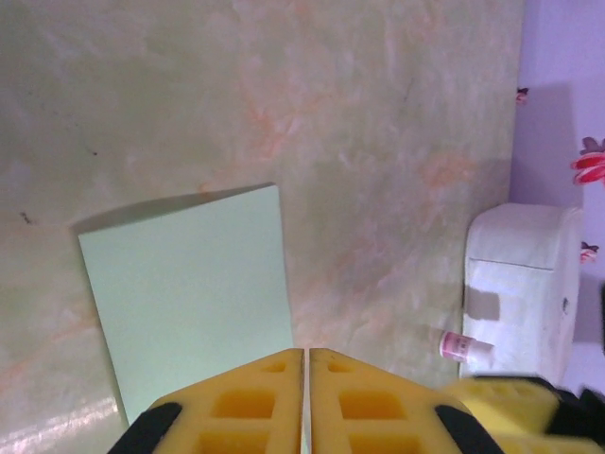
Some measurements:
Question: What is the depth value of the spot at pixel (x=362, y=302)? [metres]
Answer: Estimated at 0.28 m.

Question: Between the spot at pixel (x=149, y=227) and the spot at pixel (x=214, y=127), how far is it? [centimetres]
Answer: ~5 cm

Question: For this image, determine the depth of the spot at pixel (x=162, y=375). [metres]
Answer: About 0.16 m.

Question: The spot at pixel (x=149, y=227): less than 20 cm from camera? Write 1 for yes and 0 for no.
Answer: 1

